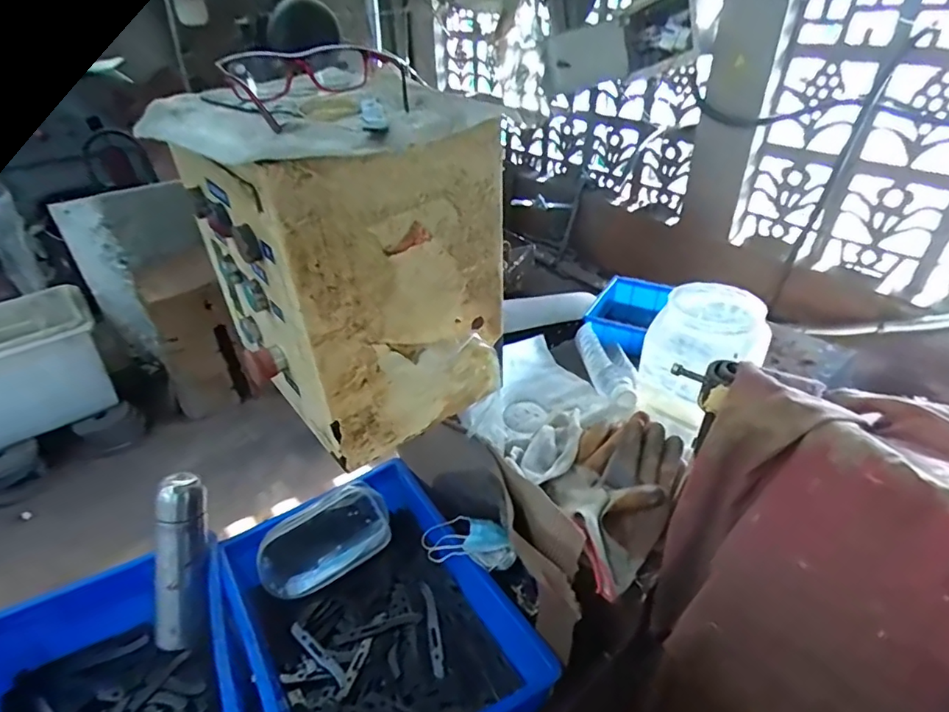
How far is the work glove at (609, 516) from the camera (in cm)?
57.8
